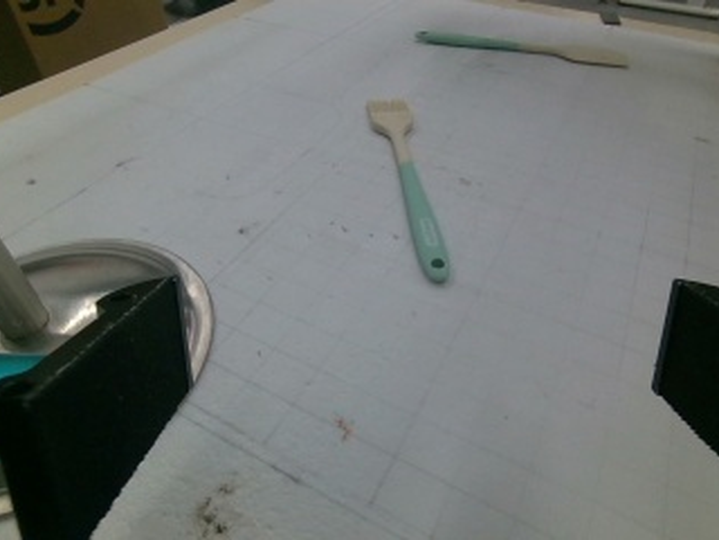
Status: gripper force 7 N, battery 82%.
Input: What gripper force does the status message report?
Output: 7 N
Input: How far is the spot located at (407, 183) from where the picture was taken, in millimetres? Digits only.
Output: 309
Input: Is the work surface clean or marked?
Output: It is marked with faint lines, dark specks and smudges.
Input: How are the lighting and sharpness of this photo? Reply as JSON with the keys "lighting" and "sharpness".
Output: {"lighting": "dim and fairly even", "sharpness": "slightly soft"}
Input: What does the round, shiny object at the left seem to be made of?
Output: It seems to be made of polished metal, such as stainless steel.
